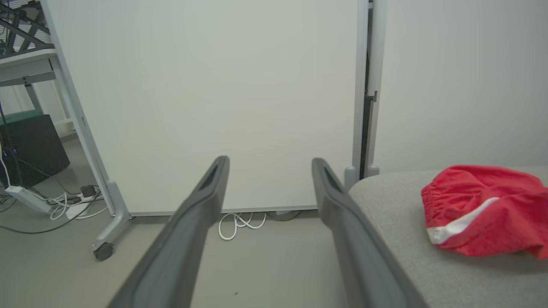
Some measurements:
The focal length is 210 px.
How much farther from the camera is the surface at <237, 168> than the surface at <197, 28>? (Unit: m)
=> Roughly 0.177 metres
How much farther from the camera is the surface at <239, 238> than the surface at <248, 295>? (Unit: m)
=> Roughly 0.215 metres
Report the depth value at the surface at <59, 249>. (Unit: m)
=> Roughly 0.845 metres
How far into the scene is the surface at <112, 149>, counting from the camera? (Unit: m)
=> Roughly 0.801 metres
